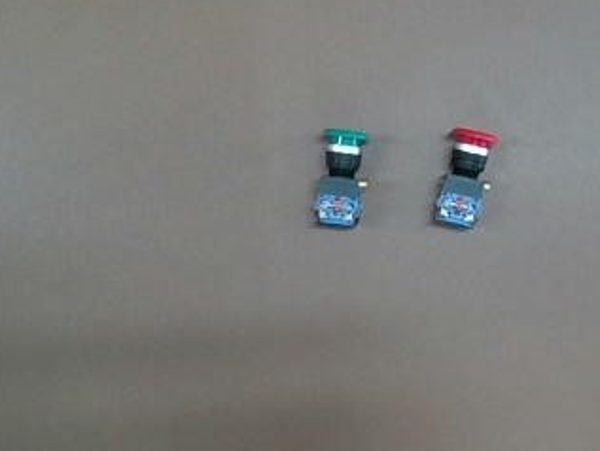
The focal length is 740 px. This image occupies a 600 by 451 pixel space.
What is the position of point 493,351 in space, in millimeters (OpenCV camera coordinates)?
(166, 108, 610)

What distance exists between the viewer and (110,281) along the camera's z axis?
66.2cm

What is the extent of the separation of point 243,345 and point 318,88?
0.23 meters

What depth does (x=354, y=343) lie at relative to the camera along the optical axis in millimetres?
629

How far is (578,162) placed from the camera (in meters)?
0.60

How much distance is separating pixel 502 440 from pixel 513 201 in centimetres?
20.8

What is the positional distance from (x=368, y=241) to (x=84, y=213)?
0.25 meters

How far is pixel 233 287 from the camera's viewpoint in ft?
2.12

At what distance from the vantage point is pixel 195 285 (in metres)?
0.65

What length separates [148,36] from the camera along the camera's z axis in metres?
0.65

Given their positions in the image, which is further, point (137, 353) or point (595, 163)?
point (137, 353)

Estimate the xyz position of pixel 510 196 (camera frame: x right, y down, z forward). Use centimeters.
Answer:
(17.8, -2.5, 60.6)

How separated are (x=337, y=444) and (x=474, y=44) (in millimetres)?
361

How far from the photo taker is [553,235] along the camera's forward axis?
60.1cm

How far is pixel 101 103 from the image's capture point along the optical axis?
2.164ft

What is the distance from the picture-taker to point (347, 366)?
2.069 ft

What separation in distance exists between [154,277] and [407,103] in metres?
0.26

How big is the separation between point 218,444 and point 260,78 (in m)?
0.32

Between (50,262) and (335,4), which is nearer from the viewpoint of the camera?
(335,4)

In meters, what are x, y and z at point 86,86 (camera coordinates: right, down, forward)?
(-0.179, -0.116, 0.661)

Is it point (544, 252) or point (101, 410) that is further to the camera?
point (101, 410)
